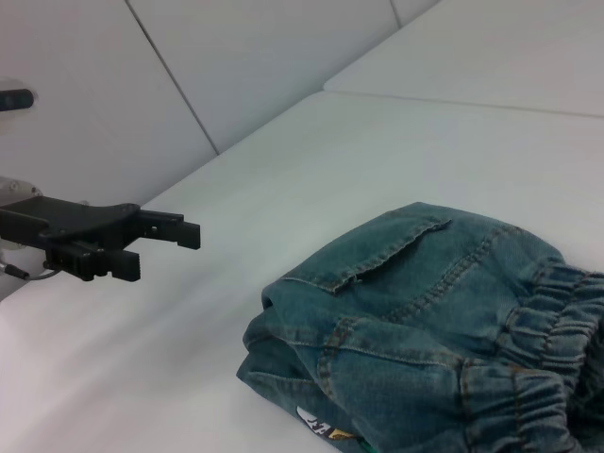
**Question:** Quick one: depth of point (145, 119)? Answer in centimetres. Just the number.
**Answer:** 82.7

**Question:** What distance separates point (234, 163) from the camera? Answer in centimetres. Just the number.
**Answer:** 82.6

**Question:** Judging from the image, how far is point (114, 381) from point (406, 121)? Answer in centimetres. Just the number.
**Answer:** 42.5

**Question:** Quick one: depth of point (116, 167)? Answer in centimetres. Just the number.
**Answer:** 83.0

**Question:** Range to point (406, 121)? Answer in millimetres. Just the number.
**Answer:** 679

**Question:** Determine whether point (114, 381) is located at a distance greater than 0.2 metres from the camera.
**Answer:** yes

